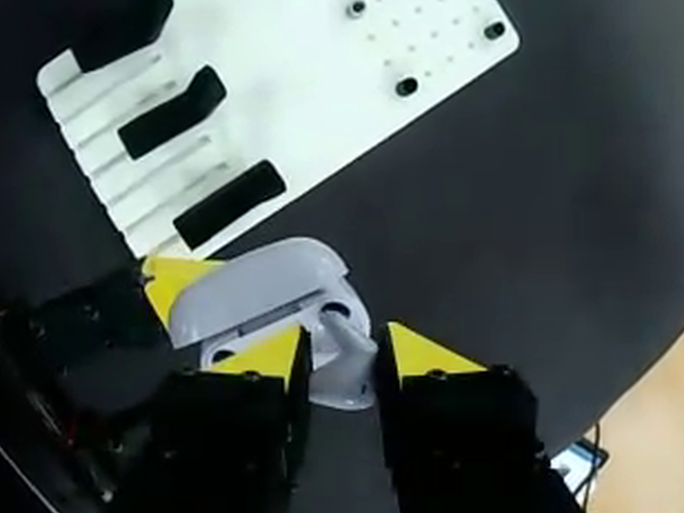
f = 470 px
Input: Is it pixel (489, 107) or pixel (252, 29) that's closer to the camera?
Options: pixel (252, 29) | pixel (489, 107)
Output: pixel (252, 29)
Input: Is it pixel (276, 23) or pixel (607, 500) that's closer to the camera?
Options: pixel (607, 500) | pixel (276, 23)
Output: pixel (276, 23)
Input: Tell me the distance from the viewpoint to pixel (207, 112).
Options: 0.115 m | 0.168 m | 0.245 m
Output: 0.245 m
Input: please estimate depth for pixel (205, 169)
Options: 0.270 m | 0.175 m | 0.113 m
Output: 0.270 m
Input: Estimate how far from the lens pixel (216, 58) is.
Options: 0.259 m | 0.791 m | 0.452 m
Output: 0.259 m
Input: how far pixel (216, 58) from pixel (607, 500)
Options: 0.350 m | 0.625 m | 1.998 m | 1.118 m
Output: 1.998 m
